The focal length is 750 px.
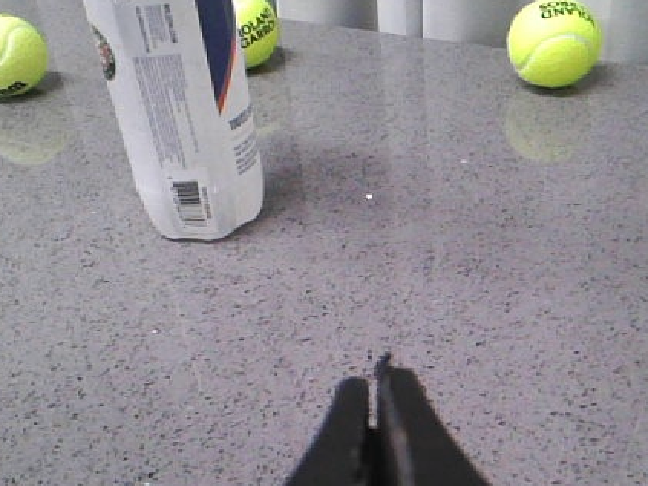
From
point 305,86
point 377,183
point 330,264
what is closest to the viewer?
point 330,264

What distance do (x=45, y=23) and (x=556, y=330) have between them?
0.649 m

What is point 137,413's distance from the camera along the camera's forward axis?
34.2cm

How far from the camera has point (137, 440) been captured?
1.079 feet

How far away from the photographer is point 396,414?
9.7cm

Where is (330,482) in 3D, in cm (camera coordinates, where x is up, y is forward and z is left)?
(-2.6, 8.3, -0.1)

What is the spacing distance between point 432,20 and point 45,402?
1.579ft

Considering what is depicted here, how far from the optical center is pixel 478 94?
0.583 m

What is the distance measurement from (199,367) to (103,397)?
0.144 feet

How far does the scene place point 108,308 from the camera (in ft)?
1.326

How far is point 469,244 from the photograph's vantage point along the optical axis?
421mm

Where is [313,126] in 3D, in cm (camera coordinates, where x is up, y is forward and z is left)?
(8.7, 56.1, 0.8)

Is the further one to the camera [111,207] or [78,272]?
[111,207]

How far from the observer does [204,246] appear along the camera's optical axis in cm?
44.3

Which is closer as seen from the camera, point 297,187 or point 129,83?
point 129,83

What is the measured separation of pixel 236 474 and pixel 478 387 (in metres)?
0.110

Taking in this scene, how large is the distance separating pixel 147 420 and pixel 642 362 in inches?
8.72

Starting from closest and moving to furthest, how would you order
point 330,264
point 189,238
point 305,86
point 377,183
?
point 330,264 < point 189,238 < point 377,183 < point 305,86

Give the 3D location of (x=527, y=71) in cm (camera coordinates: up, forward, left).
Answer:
(13.0, 56.1, -15.4)

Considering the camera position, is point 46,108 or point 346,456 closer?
point 346,456

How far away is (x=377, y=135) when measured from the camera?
0.539m

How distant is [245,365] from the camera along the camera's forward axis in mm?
359

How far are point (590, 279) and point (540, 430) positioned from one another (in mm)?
107
